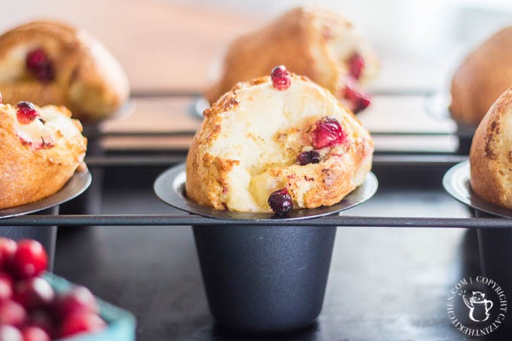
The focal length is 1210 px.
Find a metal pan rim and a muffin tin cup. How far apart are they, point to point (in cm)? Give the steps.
Metal pan rim: at (181, 202), depth ≈ 51.6 cm
Muffin tin cup: at (261, 260), depth ≈ 51.6 cm
Offset across the image ≈ 4.2 cm
Depth offset = 51.6 − 51.6 = 0.0 cm
Total distance = √(offset across the image² + depth offset²) = √(4.2² + 0.0²) = 4.2 cm
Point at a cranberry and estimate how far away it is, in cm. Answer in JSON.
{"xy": [81, 324], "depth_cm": 38.4}
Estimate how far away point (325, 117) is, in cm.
51.2
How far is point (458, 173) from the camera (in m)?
0.552
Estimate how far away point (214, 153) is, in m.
0.510
